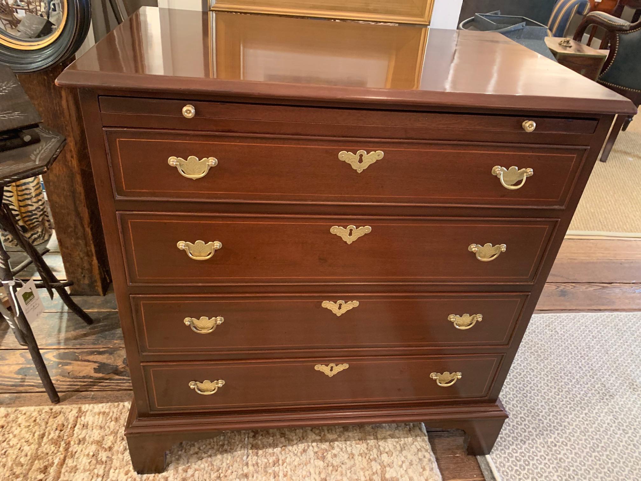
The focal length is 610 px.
Operator: Jaw opening for the white paper price tag at <30, 301>? Answer in a sentence.
Robot: From the image, the width of the white paper price tag at <30, 301> is estimated at 4.6 centimetres.
Operator: Estimate the distance between the camera and the white paper price tag at <30, 301>. Answer in a sentence.
Robot: In camera coordinates, the white paper price tag at <30, 301> has a depth of 125.2 centimetres.
Operator: What would you say the width of the mahogany chest of drawers at <327, 216> is? Answer in a sentence.
Robot: The mahogany chest of drawers at <327, 216> has a width of 76.3 centimetres.
Operator: Is it the glossy wooden top at <331, 65> or the second drawer at <331, 247> that's larger? Answer in a sentence.
Robot: Going by longest dimension, the larger of the glossy wooden top at <331, 65> and the second drawer at <331, 247> is the glossy wooden top.
Operator: Tell me how far it is between the second drawer at <331, 247> and the mahogany chest of drawers at <327, 216>. Answer in a sentence.
Robot: From the second drawer at <331, 247> to the mahogany chest of drawers at <327, 216> it is 5.9 centimetres.
